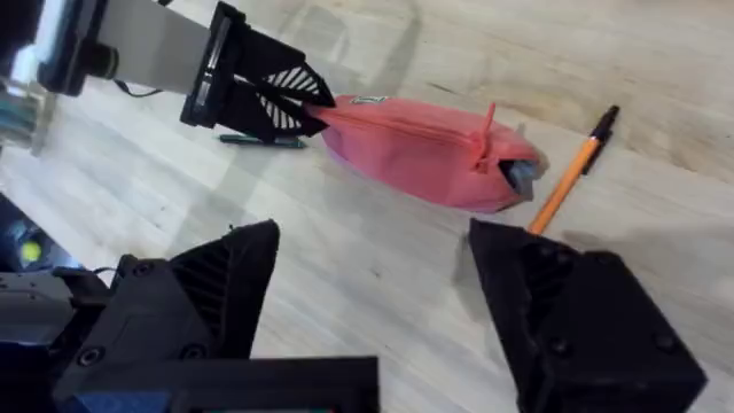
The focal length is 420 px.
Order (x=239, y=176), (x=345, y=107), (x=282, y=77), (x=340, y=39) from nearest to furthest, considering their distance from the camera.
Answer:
(x=282, y=77) → (x=345, y=107) → (x=340, y=39) → (x=239, y=176)

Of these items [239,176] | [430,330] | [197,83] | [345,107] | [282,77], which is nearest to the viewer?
[197,83]

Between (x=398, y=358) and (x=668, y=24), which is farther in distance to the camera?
(x=398, y=358)

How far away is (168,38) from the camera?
294 mm

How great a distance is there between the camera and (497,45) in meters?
0.42

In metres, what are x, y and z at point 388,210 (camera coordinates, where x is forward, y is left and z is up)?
(0.458, -0.018, -0.011)

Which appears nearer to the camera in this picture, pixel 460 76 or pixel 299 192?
pixel 460 76

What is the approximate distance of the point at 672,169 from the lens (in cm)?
34.9

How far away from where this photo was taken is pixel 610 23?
37.9 centimetres

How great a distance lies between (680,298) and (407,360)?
249 mm

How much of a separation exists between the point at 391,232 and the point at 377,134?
0.412 feet

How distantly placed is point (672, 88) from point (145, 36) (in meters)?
0.41

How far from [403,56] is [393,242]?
206 millimetres

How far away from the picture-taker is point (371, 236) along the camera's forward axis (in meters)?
0.47

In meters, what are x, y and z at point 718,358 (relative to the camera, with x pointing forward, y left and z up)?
(0.326, -0.269, -0.123)

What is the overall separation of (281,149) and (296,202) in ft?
0.23

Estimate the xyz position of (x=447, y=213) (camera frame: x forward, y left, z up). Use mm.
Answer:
(430, -78, -14)

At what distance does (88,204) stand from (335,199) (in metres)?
0.47

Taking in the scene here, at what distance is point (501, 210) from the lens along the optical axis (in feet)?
1.32

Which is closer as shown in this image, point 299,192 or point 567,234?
point 567,234

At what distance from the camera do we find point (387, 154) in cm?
38.1

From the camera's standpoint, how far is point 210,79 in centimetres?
33.8

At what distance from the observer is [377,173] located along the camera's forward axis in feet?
1.34
